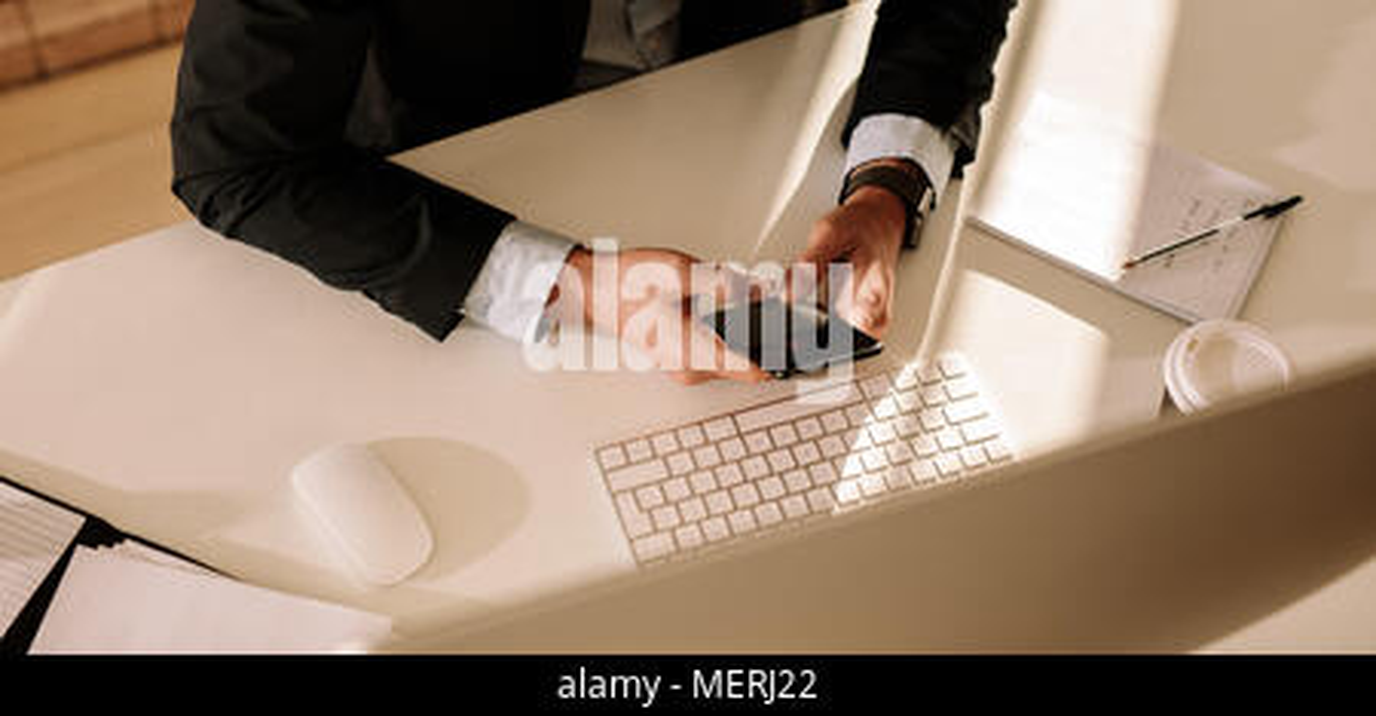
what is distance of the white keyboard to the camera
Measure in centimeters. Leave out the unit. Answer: 112.7
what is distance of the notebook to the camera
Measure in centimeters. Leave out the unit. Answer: 124.6
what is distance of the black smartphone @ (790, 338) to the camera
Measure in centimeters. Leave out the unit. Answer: 116.4
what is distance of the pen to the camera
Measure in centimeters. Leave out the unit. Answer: 123.0
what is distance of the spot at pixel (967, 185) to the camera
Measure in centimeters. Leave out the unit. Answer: 127.7
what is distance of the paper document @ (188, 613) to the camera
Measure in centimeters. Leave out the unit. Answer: 105.2
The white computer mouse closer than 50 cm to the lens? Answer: Nope
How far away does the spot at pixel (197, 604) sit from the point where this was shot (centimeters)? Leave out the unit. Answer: 105.6
